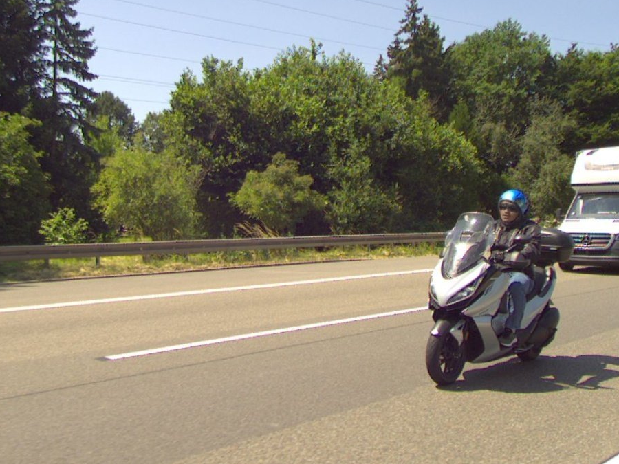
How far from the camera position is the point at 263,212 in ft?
80.8

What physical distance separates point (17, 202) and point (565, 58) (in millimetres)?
47863

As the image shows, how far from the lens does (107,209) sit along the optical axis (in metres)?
18.9

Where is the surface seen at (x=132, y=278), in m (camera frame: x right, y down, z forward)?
(-4.06, 1.03, 15.25)

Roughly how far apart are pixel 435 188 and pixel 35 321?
2732cm

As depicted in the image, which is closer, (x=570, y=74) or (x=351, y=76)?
(x=351, y=76)

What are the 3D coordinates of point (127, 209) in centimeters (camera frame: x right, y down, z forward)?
(-530, -62, 1933)

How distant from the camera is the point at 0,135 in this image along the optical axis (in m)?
24.9

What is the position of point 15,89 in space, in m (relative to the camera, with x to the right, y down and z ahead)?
(-13.59, -6.35, 30.03)

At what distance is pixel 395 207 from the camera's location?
29.0 metres

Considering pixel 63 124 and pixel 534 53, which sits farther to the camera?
pixel 534 53

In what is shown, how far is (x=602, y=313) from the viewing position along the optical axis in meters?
10.8

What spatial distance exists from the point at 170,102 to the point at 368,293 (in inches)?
711

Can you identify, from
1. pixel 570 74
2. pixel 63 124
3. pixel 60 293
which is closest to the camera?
pixel 60 293

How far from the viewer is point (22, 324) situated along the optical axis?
8804 millimetres

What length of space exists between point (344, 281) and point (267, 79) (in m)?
15.4

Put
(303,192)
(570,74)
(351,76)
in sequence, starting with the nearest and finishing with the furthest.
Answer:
(303,192) → (351,76) → (570,74)

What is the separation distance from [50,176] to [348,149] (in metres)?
12.7

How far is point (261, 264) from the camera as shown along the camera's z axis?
18858 mm

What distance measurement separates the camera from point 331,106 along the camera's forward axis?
102ft

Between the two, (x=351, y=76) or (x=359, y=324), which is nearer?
(x=359, y=324)

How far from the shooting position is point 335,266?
19516 millimetres

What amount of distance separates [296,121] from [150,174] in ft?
33.7
